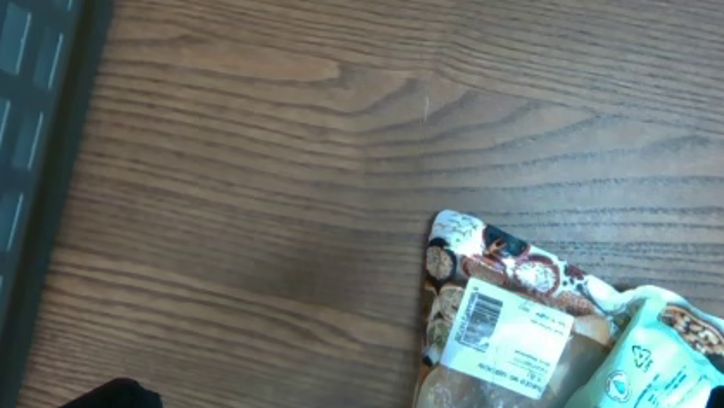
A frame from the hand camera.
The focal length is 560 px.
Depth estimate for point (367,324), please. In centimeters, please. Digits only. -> 27.6
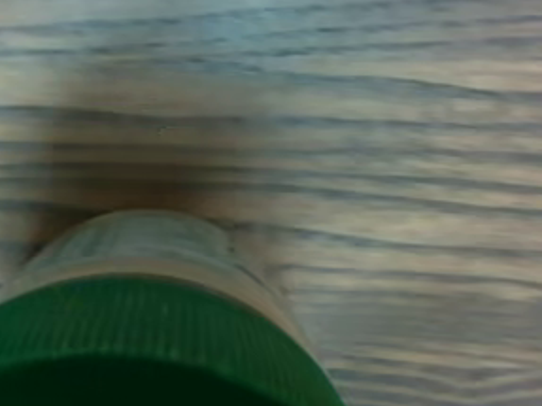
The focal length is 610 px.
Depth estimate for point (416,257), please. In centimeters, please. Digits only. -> 15.1
